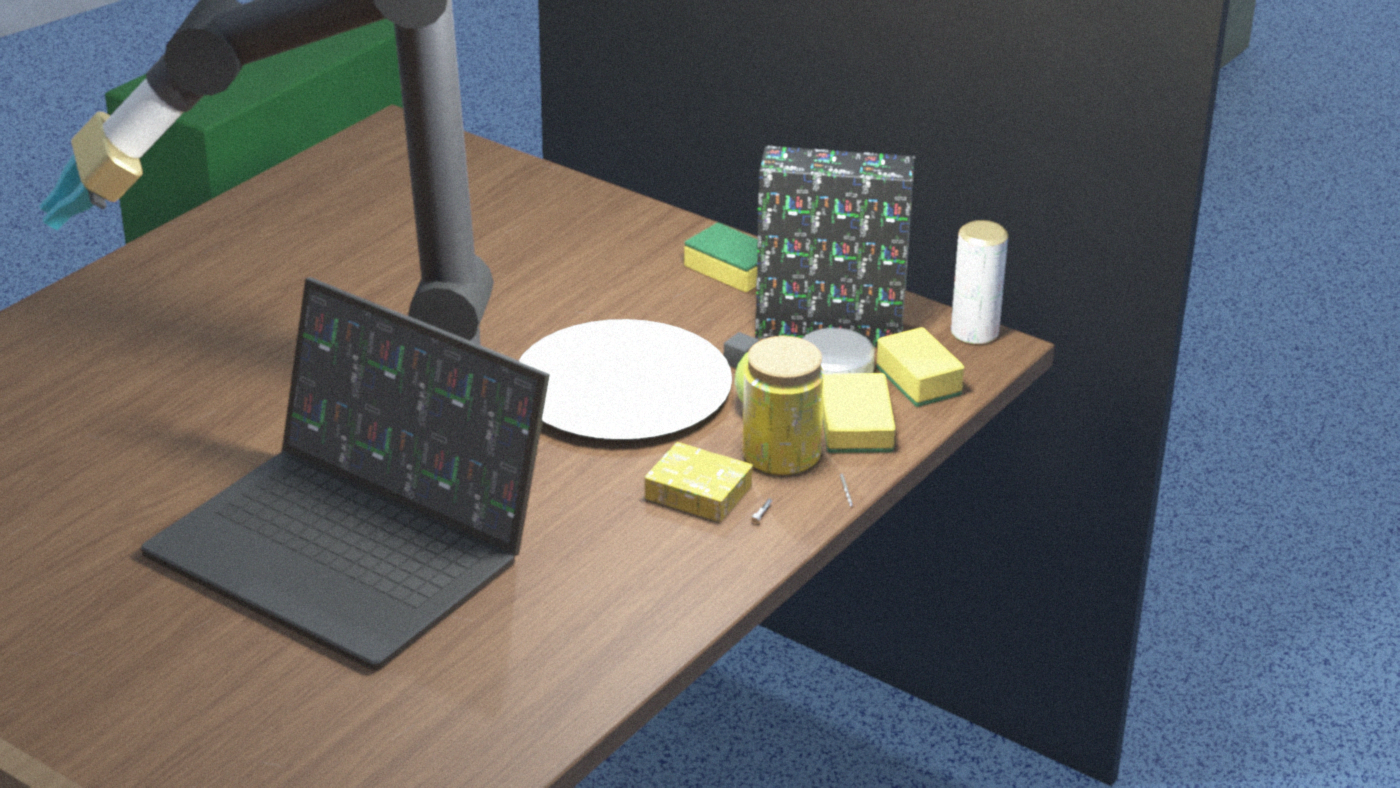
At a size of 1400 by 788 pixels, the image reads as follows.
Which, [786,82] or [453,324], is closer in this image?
[453,324]

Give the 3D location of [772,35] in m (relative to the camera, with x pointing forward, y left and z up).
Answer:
(3.138, -0.096, 0.473)

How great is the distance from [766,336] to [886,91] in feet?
1.762

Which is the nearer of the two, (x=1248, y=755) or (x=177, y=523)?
(x=177, y=523)

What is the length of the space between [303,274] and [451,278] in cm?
38.1

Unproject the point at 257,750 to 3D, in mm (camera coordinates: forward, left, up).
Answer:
(2094, 390, -314)

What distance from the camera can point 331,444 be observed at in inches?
95.32

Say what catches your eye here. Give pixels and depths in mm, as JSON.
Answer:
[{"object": "laptop", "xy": [373, 483], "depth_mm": 2400}]

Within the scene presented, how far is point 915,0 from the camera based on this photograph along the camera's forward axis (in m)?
2.976

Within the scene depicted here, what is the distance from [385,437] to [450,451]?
83 millimetres

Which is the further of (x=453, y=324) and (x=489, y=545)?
(x=453, y=324)

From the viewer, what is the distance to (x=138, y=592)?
227.9 cm

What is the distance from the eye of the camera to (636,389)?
2579mm

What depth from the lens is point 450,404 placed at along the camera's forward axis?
7.632 ft

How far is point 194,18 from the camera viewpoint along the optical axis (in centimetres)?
241.1

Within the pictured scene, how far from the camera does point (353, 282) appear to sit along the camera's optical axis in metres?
2.770

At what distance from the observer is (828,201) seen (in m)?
2.570

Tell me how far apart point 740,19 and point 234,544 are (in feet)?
3.841
